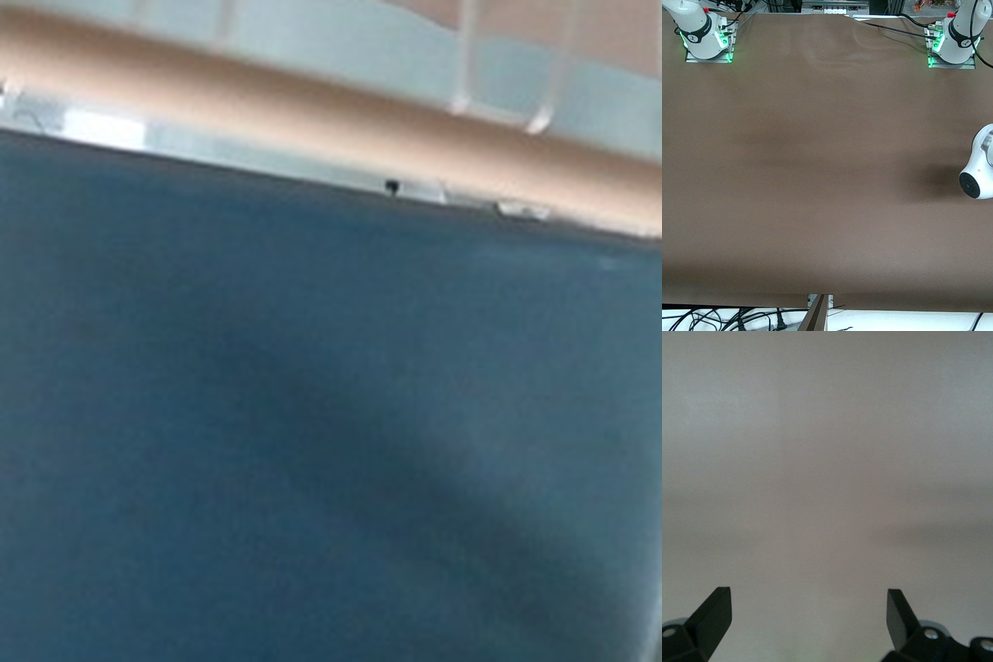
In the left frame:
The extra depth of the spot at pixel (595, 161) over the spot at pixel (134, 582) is six inches.
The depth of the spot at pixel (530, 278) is three inches.
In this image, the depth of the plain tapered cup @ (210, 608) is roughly four inches.
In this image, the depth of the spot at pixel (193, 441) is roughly three inches.
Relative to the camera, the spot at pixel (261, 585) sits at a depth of four inches.
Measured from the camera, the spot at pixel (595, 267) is four inches away.
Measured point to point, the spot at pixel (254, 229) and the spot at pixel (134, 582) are one inch apart.
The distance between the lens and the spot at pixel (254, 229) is three inches.
